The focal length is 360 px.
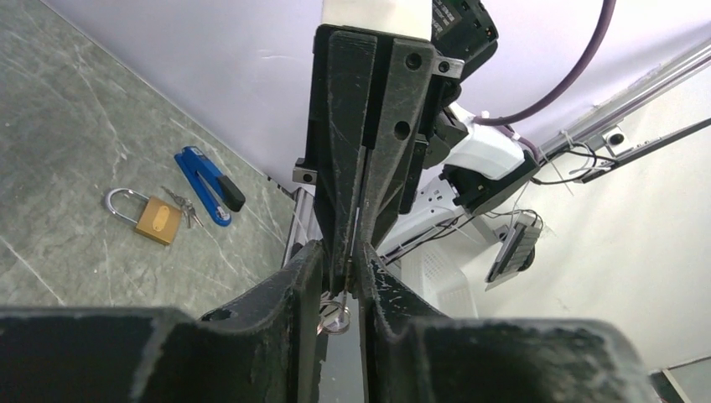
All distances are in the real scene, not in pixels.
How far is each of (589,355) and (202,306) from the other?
1.819 feet

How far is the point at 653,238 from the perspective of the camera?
131.5cm

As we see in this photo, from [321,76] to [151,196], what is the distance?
45.8 cm

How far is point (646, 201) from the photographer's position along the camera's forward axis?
120.1 cm

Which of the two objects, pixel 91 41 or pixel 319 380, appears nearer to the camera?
pixel 319 380

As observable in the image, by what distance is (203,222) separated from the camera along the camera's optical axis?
60.4cm

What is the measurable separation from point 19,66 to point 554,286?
5.619 feet

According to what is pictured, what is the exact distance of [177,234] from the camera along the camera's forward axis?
21.63 inches

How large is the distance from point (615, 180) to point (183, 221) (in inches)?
49.10

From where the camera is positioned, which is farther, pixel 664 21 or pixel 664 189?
pixel 664 189

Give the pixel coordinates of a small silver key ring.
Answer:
[340, 320]

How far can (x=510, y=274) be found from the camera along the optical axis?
930 millimetres

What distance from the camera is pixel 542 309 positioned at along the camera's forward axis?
1586mm

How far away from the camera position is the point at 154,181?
0.574 meters

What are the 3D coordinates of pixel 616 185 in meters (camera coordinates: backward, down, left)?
(-1.152, -0.060, -0.843)

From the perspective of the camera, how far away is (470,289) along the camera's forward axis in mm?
1122

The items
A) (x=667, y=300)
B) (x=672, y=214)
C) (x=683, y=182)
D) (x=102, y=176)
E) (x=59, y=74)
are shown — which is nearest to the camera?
(x=102, y=176)

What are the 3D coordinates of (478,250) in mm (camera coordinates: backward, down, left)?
(-1160, 150, -397)
